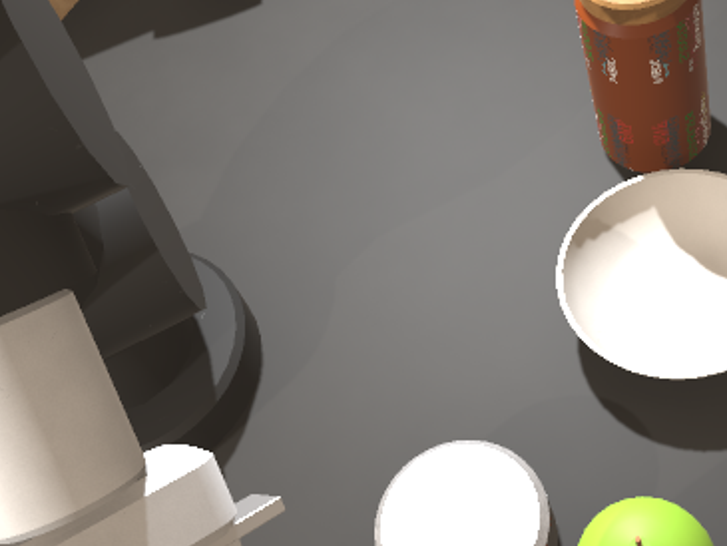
Input: How much distance separates the camera from the can at <467, 535>?
Output: Approx. 58.0 centimeters
Input: The jar at <644, 46> closer than 50 centimeters to the lens?
Output: No
Input: The surface at <596, 22> to the bowl at <682, 273>, how far?
Output: Approx. 14.6 centimeters
Input: Next: the surface at <150, 387> or the surface at <610, 527>, which is closer to the camera?
Output: The surface at <610, 527>
